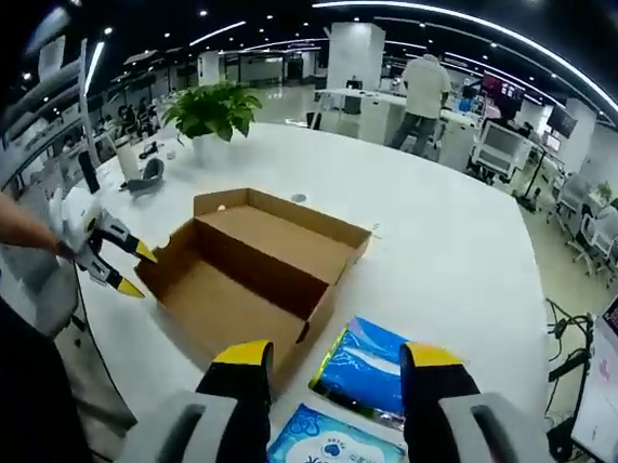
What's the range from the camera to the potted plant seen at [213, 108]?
63.2 centimetres.

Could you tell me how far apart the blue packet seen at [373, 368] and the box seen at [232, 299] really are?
25.1 centimetres.

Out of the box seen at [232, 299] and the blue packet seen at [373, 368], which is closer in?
The blue packet.

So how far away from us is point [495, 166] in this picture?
169.5 centimetres.

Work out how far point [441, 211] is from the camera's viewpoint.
56.2 centimetres.

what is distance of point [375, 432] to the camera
19.7 centimetres.

